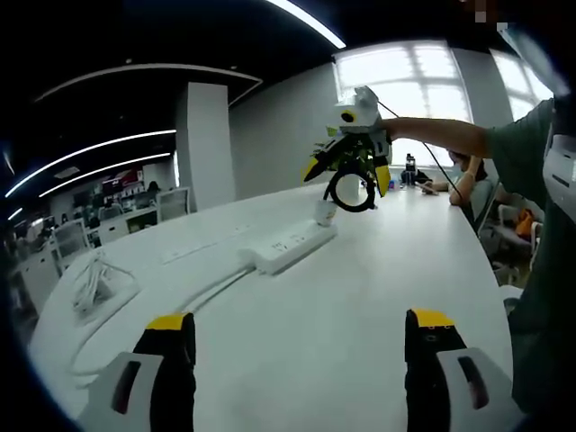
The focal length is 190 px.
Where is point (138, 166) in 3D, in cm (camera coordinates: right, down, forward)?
(-444.8, -166.3, 381.1)

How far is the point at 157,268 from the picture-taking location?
29.9 cm

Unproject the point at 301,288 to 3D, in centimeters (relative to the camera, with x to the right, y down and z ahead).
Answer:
(0.8, 8.2, 24.0)

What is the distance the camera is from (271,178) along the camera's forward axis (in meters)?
3.097

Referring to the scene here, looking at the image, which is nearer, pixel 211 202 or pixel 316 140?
pixel 316 140

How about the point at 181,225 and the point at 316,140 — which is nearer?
the point at 181,225

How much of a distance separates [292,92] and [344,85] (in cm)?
83.2

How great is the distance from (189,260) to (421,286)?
0.401 metres

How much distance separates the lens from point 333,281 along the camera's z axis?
0.249 metres

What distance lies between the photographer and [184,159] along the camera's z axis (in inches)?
98.52

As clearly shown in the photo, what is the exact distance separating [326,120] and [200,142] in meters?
1.905

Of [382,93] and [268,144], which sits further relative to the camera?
[268,144]

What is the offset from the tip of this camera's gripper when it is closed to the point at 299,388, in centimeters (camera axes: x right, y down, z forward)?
(0.5, 7.4, -1.8)

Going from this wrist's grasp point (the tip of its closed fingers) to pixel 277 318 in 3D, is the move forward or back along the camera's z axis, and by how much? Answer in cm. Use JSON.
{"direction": "forward", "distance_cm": 6.5}

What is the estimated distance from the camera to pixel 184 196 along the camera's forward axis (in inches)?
73.04

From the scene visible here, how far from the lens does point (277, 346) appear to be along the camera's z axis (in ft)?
0.498

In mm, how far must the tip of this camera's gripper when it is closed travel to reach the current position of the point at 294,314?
84

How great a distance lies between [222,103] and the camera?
260.5 centimetres

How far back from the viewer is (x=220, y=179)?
2.879 meters

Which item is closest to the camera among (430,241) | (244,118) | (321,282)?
(321,282)

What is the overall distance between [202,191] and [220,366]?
294.6 cm

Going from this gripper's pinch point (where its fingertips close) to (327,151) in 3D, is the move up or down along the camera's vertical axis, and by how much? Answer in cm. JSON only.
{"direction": "up", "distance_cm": 19.5}

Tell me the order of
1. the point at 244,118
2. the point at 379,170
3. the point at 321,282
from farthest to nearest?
the point at 244,118 → the point at 379,170 → the point at 321,282

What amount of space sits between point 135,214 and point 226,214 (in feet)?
6.083

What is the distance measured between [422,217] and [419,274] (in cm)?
33.3

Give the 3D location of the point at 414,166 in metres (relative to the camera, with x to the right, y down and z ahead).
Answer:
(0.829, -0.412, 1.103)

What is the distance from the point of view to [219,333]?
165mm
